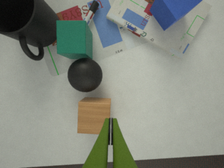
### what is distance of the battery at x=91, y=12 to the camera
The battery at x=91, y=12 sits about 26.0cm away.

### Can you tell how far the mug at x=34, y=28 is from the camera?
That's 20.7cm.

### Say which is nearer to the lens: the book at x=151, y=29 or the block at x=92, y=114.
Closer: the block

### What is the distance between the camera and the ball at x=84, y=75?
I'd say 21.5cm.

